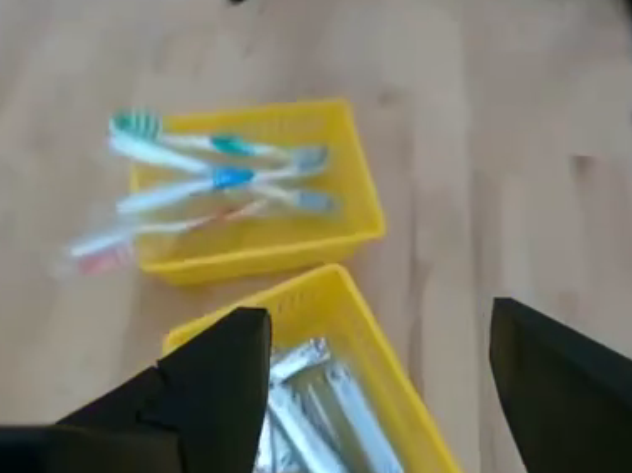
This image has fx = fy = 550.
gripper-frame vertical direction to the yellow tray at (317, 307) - down
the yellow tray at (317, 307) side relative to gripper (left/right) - left
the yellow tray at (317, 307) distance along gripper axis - 7.7 inches
